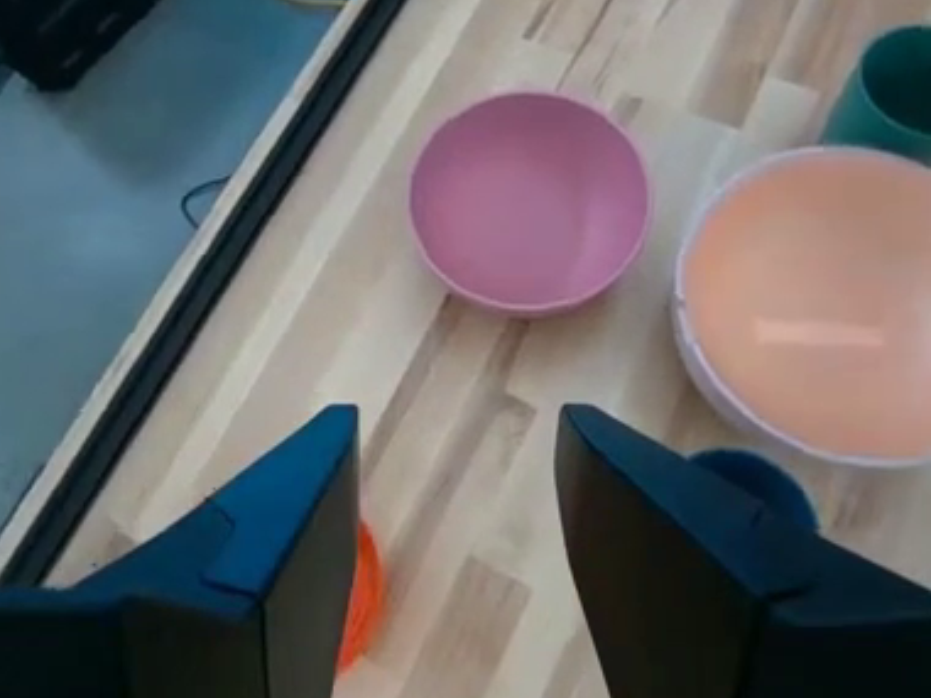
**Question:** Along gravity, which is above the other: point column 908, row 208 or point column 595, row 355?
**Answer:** point column 908, row 208

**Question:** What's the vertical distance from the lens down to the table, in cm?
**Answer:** 50.8

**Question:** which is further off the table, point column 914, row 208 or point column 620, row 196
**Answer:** point column 914, row 208

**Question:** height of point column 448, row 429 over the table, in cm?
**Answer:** 0.0

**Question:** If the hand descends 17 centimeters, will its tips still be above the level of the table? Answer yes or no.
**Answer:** yes

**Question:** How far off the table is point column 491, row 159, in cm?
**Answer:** 3.0

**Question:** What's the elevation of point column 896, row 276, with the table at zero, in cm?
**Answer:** 4.4

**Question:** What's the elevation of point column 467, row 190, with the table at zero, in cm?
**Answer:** 2.6

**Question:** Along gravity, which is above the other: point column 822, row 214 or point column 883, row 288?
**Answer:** point column 822, row 214

